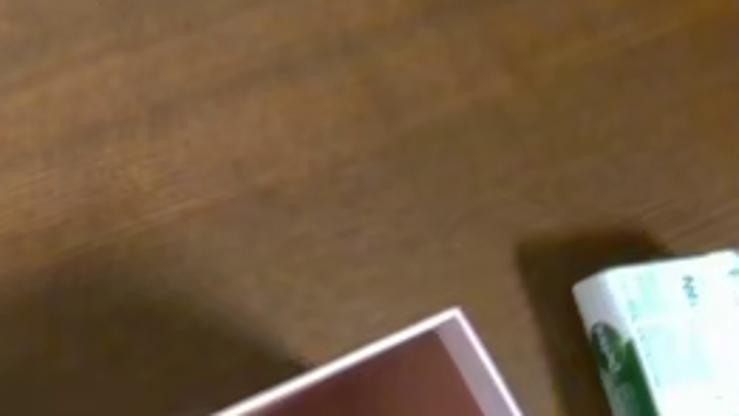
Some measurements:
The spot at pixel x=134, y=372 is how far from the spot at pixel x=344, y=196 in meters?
Just about 0.097 meters.
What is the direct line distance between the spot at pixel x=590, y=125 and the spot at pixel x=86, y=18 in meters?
Approximately 0.198 meters.
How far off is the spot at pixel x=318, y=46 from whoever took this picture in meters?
Maybe 0.351 meters.
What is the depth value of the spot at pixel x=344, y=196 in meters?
I'd estimate 0.330 meters.
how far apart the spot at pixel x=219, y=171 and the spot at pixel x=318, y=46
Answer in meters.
I get 0.067 meters.
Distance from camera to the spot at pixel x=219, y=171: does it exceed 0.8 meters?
nope
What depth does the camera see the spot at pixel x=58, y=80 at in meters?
Around 0.310 meters.
